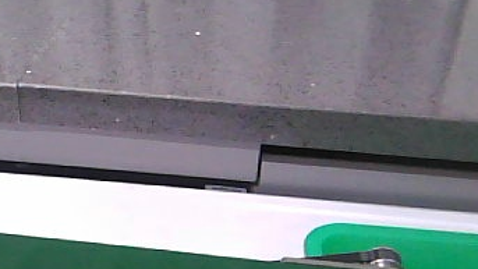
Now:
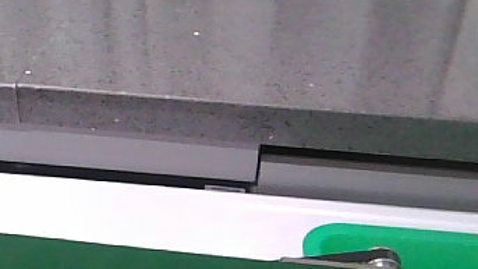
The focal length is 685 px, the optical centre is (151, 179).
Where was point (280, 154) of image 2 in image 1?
[282, 153]
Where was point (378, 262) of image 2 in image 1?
[379, 263]
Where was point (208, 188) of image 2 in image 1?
[209, 188]
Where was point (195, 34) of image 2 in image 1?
[196, 33]
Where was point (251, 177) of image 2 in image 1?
[252, 177]
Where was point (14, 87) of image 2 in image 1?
[15, 86]
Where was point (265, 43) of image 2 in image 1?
[266, 43]
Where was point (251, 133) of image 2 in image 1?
[252, 132]
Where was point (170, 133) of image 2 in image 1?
[171, 132]
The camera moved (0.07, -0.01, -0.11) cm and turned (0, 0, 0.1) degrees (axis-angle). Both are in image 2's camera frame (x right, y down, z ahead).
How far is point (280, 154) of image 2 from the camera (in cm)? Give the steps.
In image 1: (282, 153)
Lens distortion: small
With the camera's turn undone = (282, 153) rotated by (0, 0, -0.1) degrees = (282, 153)
Shift in x = 282 − 280 = 2 px, too small to triangulate
Depth by eye ≈ 63.3 cm
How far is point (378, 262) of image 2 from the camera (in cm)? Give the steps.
In image 1: (379, 263)
Lens distortion: small
With the camera's turn undone = (379, 263) rotated by (0, 0, -0.1) degrees = (379, 263)
Shift in x = 379 − 378 = 1 px, too small to triangulate
Depth by eye ≈ 45.0 cm
